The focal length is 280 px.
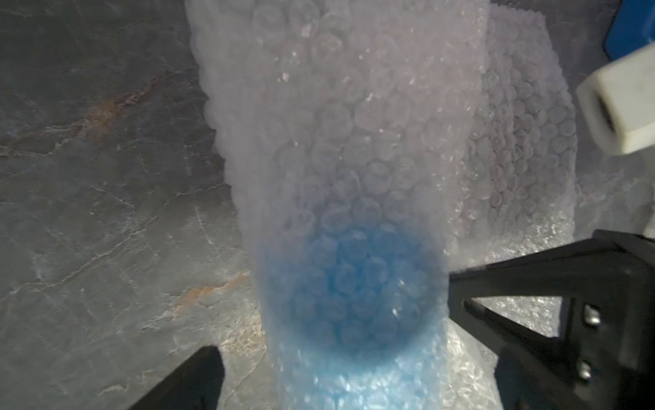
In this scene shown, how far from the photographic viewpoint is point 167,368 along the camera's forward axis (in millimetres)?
175

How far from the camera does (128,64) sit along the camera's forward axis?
149mm

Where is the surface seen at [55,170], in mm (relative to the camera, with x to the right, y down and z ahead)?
(-133, -16, 152)

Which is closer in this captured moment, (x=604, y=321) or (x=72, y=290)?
(x=604, y=321)

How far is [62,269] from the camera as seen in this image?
0.159 meters

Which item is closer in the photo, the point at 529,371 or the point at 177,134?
the point at 529,371

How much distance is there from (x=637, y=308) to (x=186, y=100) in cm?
20.7

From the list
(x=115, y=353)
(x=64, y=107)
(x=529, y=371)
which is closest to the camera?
(x=529, y=371)

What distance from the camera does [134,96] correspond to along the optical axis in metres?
0.152

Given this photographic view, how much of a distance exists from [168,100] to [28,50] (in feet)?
0.193

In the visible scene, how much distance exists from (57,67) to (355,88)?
150 mm

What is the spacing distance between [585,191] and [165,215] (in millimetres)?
294

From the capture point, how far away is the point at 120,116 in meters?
0.152

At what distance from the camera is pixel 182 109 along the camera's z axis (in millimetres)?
156

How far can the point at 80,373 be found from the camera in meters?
0.168

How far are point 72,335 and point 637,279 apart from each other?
0.255m

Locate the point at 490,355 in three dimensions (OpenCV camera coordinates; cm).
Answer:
(11.2, 9.6, 18.3)

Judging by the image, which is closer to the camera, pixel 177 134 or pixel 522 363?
pixel 522 363

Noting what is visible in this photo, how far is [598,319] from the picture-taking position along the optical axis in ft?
0.308

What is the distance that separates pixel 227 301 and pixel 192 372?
0.092 m

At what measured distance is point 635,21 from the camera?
0.556 ft

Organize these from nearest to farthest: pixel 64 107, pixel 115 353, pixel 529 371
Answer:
pixel 529 371
pixel 64 107
pixel 115 353

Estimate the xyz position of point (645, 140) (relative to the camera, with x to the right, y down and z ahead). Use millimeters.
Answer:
(108, -21, 86)
